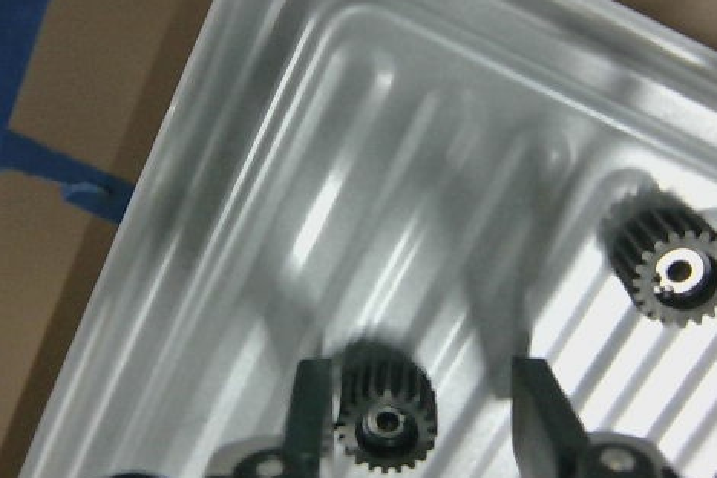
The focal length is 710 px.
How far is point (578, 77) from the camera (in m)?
0.141
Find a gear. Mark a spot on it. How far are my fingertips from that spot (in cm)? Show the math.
Where the fingertips would meet: pixel (421, 400), depth ~ 16.0 cm
Gear: pixel (388, 411), depth ~ 15.3 cm
Ahead = object depth - fingertip depth = 15.3 - 16.0 = -0.7 cm
Right of the fingertips ~ -0.8 cm
Down from the fingertips ~ 0.0 cm
Straight-line distance = sqrt(ahead**2 + right**2 + down**2) = sqrt((-0.7)**2 + (-0.8)**2 + 0.0**2) = 1.1 cm
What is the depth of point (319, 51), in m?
0.141
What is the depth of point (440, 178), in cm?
14.7
